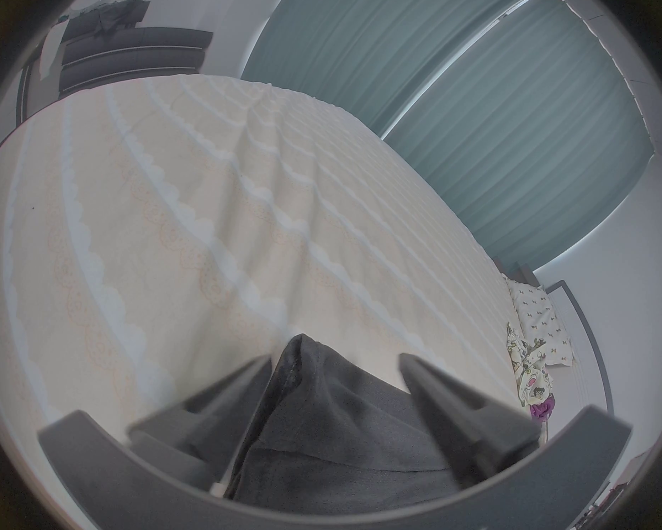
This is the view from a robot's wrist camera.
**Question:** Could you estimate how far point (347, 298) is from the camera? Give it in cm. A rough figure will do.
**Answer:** Somewhere near 16 centimetres.

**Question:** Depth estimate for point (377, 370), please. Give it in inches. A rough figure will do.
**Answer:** 6 inches or so.

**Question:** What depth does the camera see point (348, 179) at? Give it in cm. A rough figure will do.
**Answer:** The depth is 31 centimetres.

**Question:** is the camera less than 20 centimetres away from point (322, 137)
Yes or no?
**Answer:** No.

